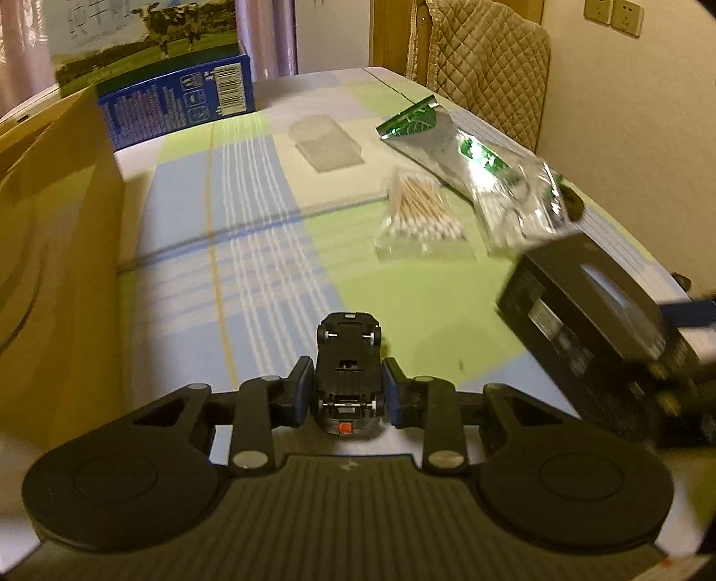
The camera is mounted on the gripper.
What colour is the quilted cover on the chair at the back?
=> Tan or beige
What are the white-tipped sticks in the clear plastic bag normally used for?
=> They are cotton swabs, normally used for cleaning small areas or applying things like ointment or makeup.
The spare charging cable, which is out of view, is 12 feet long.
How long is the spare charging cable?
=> The spare charging cable is 12 feet long.
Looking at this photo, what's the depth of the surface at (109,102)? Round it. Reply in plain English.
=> The camera is 0.31 meters from the surface at (109,102).
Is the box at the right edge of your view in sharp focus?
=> No, the box at the right edge looks blurry.
